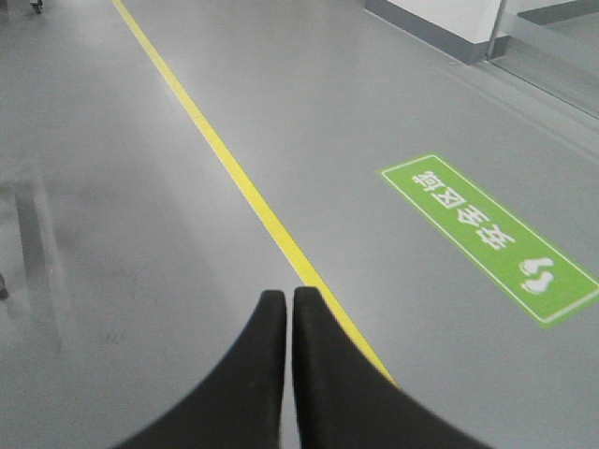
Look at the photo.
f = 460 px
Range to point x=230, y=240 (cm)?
The depth is 147.9cm.
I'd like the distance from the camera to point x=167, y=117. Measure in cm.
203.9cm from the camera.
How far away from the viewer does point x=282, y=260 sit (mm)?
1416mm from the camera.
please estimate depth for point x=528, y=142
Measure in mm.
It's about 1891mm away.
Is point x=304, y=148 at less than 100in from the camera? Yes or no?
Yes
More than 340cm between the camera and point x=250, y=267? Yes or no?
No
